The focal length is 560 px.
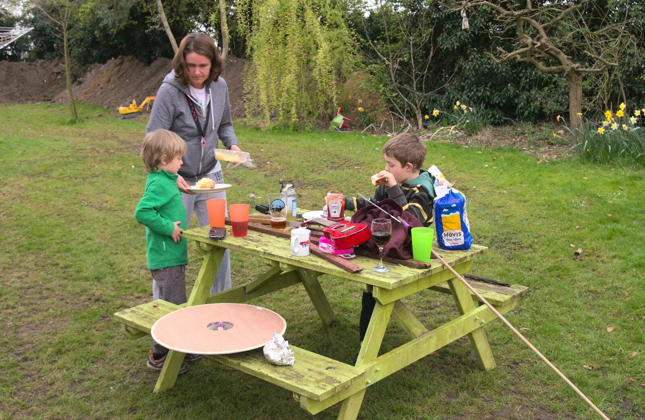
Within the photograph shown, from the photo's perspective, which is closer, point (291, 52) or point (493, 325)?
point (493, 325)

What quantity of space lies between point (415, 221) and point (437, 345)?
75 centimetres

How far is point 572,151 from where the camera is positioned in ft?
30.0

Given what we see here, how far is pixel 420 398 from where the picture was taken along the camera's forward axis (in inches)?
129

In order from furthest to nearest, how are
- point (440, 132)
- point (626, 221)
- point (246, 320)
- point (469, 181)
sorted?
point (440, 132) → point (469, 181) → point (626, 221) → point (246, 320)

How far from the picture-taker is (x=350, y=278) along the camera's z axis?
2.77 meters

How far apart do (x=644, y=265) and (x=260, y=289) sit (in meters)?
3.50

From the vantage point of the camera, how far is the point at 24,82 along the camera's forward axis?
86.1 ft

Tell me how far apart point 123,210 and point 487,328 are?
5105 mm

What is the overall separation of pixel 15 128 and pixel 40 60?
15.4m

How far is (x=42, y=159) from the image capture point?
10.3m

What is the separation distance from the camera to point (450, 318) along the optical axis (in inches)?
172

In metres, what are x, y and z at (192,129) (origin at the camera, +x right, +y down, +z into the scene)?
(-0.91, -0.56, 3.95)

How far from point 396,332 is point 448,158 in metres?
6.01

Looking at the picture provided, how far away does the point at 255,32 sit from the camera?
1238 centimetres

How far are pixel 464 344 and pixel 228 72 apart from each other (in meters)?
17.3

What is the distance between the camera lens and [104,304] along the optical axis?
4656mm

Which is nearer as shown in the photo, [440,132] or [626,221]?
[626,221]

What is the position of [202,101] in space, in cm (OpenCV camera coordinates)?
(-86, -77, 400)

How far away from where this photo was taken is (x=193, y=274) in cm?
527

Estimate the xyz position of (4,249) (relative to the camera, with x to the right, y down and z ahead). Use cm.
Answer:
(-332, 42, 588)

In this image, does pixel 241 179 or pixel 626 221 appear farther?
pixel 241 179

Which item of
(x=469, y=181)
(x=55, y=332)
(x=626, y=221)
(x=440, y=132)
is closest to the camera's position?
(x=55, y=332)
